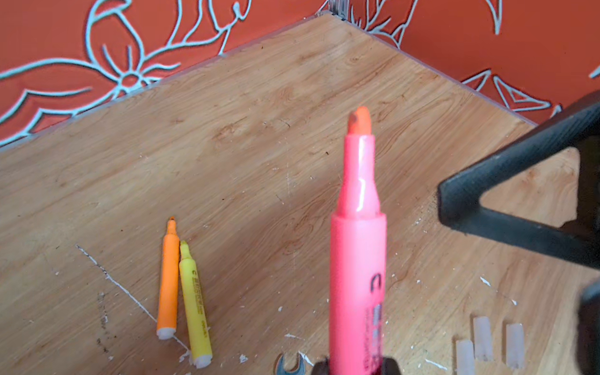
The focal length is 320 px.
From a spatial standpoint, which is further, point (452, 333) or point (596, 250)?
point (452, 333)

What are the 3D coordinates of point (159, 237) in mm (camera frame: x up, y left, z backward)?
(-51, 148, -375)

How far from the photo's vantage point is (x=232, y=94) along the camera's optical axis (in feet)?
1.718

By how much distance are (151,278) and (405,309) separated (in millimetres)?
258

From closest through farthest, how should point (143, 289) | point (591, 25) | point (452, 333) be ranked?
point (452, 333), point (143, 289), point (591, 25)

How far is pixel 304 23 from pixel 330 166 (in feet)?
1.207

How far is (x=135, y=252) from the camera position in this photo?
0.365m

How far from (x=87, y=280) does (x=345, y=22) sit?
1.952ft

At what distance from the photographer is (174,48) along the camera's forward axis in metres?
0.567

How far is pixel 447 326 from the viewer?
0.296 metres

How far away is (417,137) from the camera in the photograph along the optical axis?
45.8cm

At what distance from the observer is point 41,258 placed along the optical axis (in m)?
0.366

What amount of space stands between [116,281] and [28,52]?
1.005 feet

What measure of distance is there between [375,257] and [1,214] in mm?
467

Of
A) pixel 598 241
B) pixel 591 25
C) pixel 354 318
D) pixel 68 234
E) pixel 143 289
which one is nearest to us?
pixel 354 318

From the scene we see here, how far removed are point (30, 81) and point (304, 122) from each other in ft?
1.157

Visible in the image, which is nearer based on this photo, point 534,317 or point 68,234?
point 534,317

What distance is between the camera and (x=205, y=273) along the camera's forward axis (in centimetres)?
34.7

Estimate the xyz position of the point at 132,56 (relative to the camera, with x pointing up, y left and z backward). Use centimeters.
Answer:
(18.4, 24.7, -53.6)

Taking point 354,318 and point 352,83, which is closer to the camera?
point 354,318

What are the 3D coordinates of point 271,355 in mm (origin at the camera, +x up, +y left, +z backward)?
(-142, 23, -294)

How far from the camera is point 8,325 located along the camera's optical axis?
327mm

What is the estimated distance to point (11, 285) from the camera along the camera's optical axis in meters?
0.351
